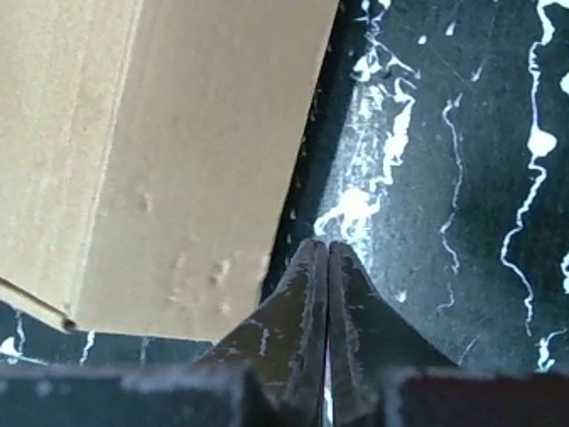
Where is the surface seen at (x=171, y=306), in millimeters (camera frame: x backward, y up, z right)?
(-189, -26, -31)

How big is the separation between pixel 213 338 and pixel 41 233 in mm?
58

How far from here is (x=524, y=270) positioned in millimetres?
176

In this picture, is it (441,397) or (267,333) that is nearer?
(441,397)

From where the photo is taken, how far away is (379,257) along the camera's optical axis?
19.6 centimetres

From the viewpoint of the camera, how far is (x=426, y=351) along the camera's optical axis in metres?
0.09

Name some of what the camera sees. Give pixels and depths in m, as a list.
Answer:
- box (112, 19): 0.159 m

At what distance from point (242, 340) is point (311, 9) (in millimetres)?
117

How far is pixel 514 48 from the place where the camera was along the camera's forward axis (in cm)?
16.9

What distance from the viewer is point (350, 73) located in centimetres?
19.2

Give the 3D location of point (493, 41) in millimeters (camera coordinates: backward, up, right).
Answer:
(-171, 46, 56)

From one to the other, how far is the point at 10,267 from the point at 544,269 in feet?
0.48

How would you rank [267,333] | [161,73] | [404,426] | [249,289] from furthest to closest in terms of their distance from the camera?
[249,289] → [161,73] → [267,333] → [404,426]

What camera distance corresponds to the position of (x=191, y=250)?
18.6 centimetres

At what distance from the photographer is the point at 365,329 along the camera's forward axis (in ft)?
0.31

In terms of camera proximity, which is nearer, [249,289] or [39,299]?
[39,299]

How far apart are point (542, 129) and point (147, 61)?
102 millimetres

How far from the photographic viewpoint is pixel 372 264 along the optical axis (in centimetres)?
19.7
